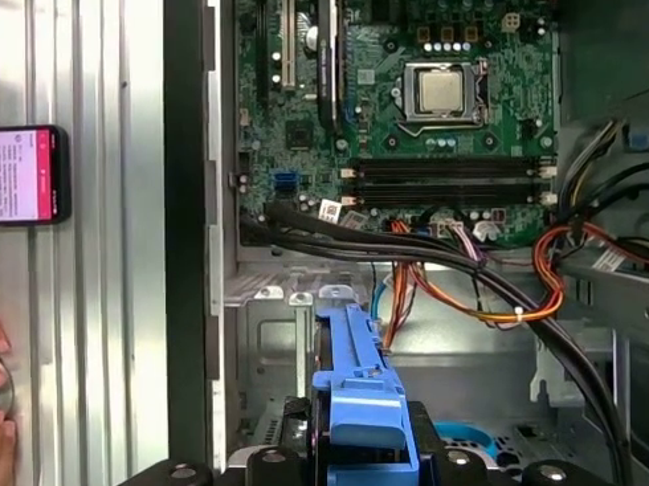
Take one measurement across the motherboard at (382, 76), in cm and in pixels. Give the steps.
Actual size ≈ 24.1 cm
Edges: (239, 76), (552, 76)
Size in pixels = 552 - 239 = 313 px
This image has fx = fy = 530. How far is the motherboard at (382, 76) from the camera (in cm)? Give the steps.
Depth = focal length * actual size / size in pixels = 530 * 24.1 / 313 = 40.8 cm
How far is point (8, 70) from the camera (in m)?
0.430
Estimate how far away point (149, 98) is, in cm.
42.7
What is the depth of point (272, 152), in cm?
40.4
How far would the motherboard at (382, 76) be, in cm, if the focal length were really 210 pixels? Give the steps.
Depth = focal length * actual size / size in pixels = 210 * 24.1 / 313 = 16.2 cm
